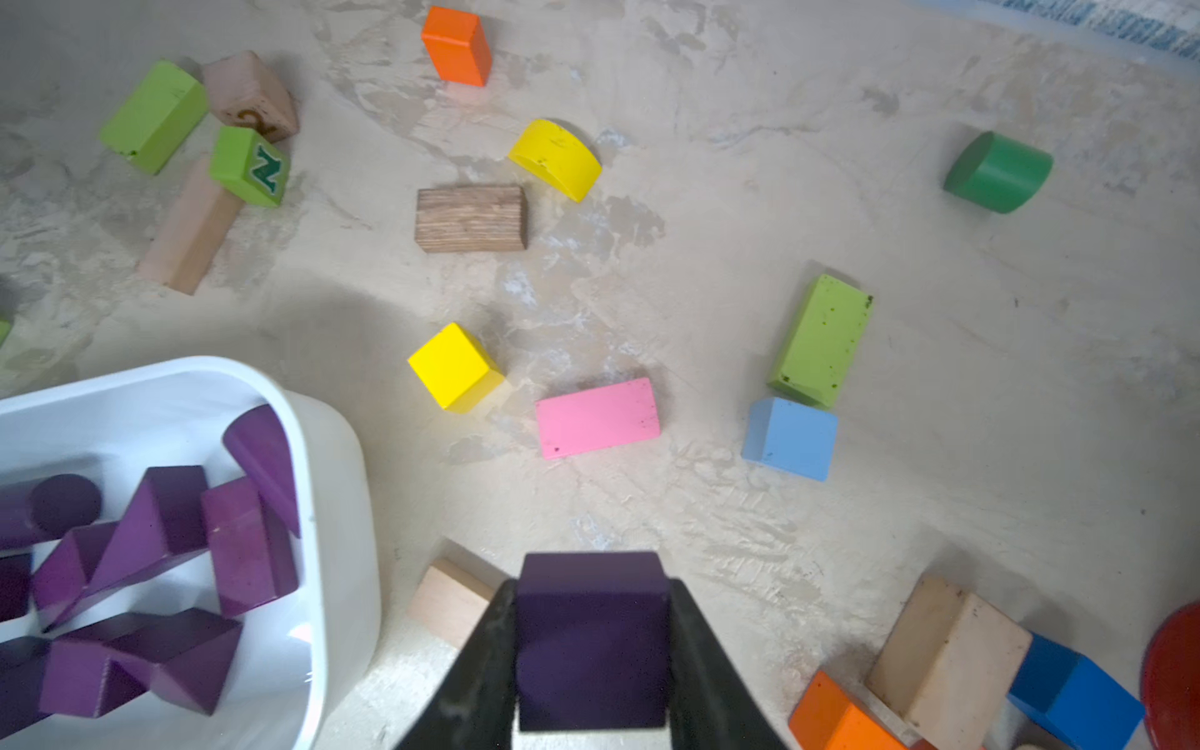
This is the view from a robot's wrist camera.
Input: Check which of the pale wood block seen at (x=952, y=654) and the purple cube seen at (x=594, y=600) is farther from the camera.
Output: pale wood block
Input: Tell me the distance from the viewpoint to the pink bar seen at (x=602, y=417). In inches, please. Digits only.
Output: 9
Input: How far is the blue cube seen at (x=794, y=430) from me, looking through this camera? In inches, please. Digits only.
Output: 8
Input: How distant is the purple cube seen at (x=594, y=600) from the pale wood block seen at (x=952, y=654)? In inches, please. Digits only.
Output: 8
